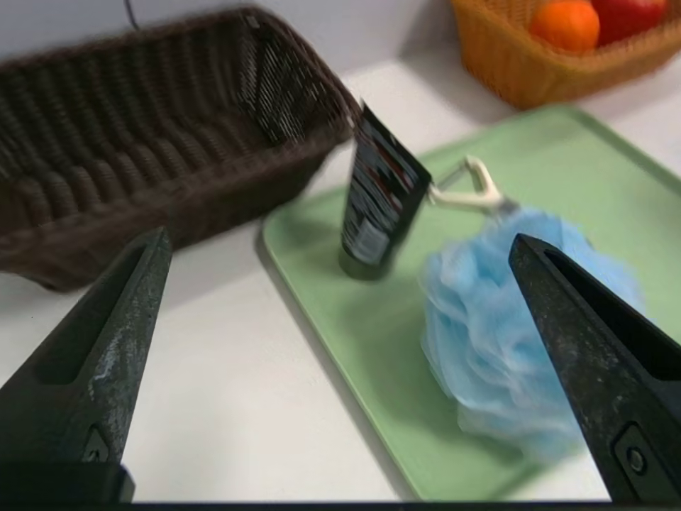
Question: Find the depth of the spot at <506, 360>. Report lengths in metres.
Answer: 0.242

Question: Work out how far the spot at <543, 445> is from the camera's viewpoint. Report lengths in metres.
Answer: 0.277

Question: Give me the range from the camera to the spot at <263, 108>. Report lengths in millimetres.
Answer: 446

